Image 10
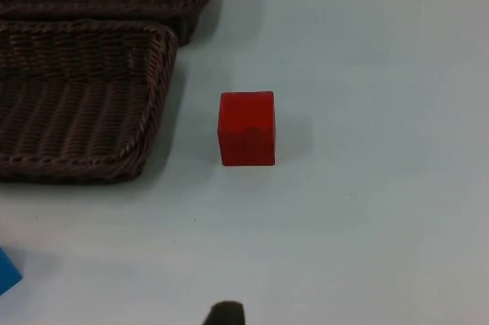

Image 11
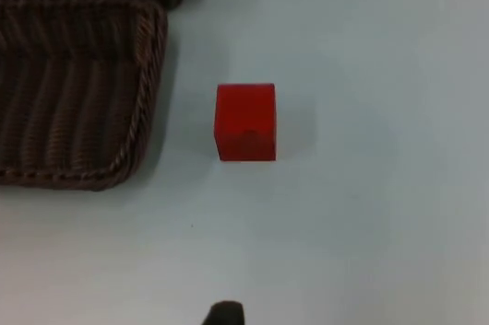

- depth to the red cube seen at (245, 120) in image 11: 45.1 centimetres.
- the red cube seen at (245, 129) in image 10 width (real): 5.0 centimetres.
